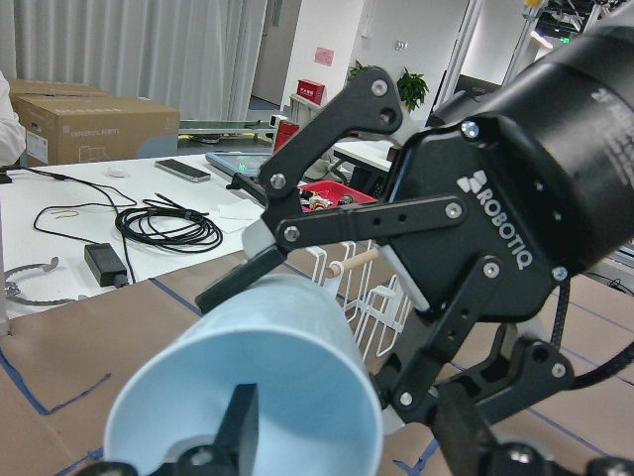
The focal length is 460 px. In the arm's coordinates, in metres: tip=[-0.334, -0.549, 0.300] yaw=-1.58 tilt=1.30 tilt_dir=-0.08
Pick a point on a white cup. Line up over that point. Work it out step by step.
White cup: at (322, 431)
Going straight down, the gripper lands at: (344, 435)
Offset right in the picture ≈ -0.007 m
Offset up in the picture ≈ 0.008 m
Picture right, in the arm's axes = (cos(yaw), sin(yaw)) = (cos(-1.58), sin(-1.58)) = (-0.009, -1.000)
Picture up, in the arm's axes = (-sin(yaw), cos(yaw)) = (1.000, -0.009)
Move = offset right · picture right + offset up · picture up = -0.007 · (-0.009, -1.000) + 0.008 · (1.000, -0.009) = (0.008, 0.007) m
New position = tip + move = (-0.334, -0.549) + (0.008, 0.007) = (-0.326, -0.542) m
Length of the move = √(0.008² + 0.007²) = 0.011 m
Already lined up (within 0.02 m)? 0.011 < 0.02, so yes
